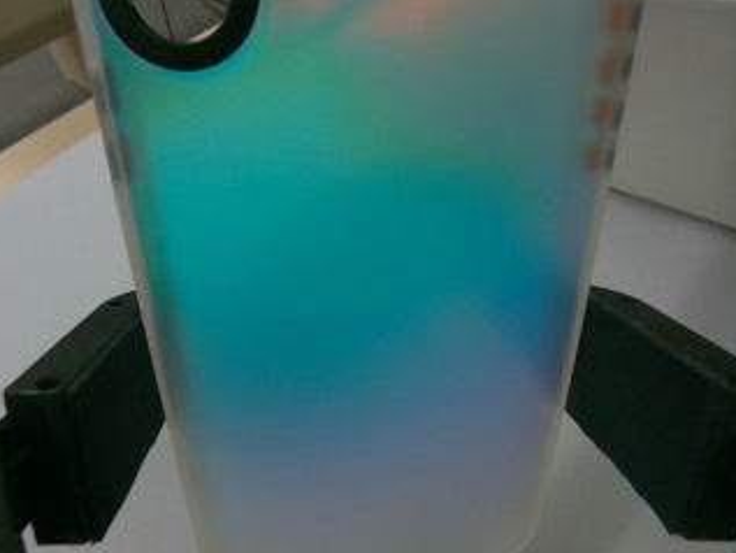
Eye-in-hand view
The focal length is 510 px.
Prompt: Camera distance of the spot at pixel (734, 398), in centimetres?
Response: 6.6 cm

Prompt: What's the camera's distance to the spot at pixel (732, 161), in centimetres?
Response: 20.8 cm

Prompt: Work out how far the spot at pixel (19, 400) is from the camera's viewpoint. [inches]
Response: 2.4 in

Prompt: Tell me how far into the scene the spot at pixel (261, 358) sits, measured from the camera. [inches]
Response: 2.8 in

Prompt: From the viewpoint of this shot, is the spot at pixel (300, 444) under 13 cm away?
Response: yes

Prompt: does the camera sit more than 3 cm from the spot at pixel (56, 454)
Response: yes

